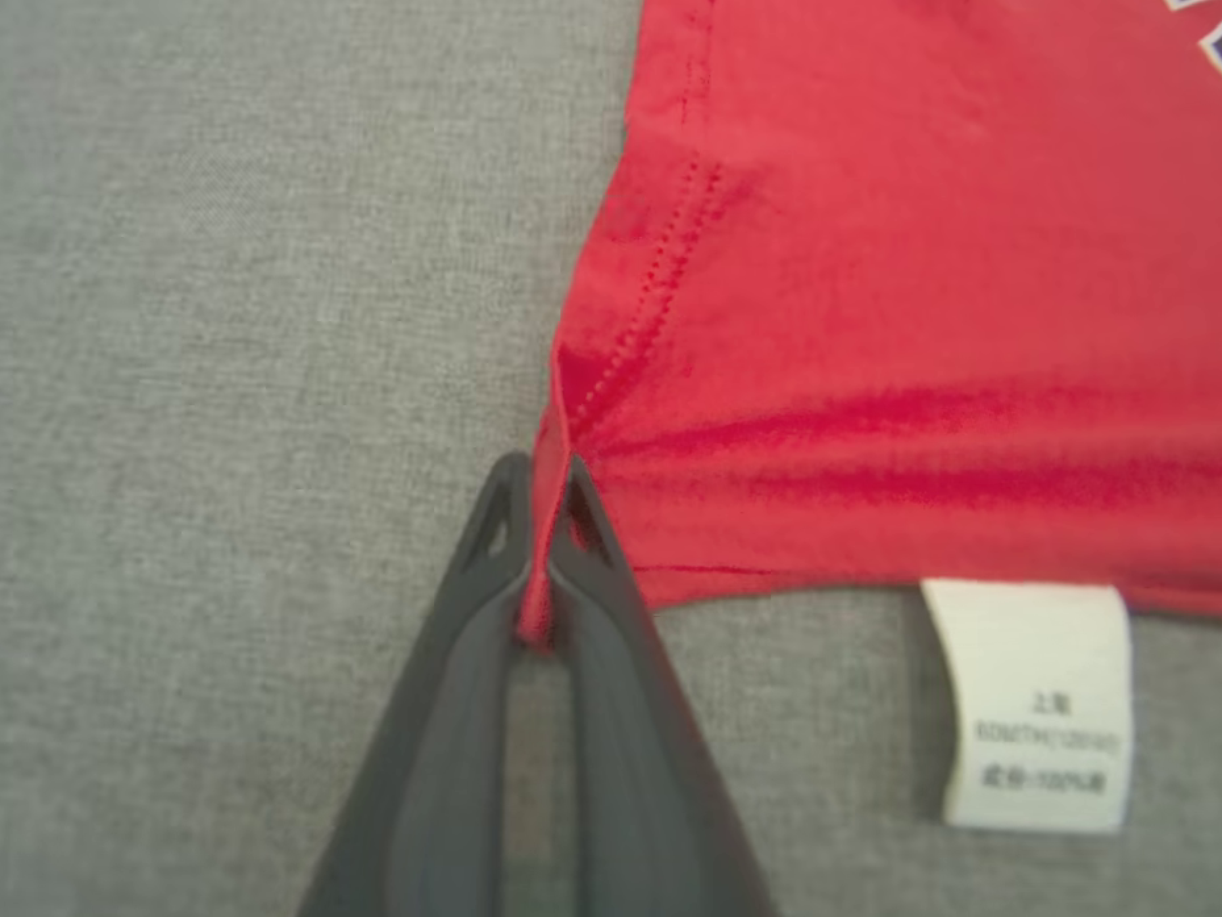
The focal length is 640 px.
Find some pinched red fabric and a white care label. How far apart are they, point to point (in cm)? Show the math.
Pinched red fabric: at (537, 562), depth ≈ 8.4 cm
White care label: at (1033, 700), depth ≈ 8.2 cm
Difference in the image plane ≈ 6.8 cm
Depth difference = 8.4 - 8.2 = 0.2 cm
Total distance = √(difference in the image plane² + depth difference²) = √(6.8² + 0.2²) = 6.8 cm
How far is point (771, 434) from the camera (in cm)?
10.6
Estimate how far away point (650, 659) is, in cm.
6.9
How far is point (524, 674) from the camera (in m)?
0.09
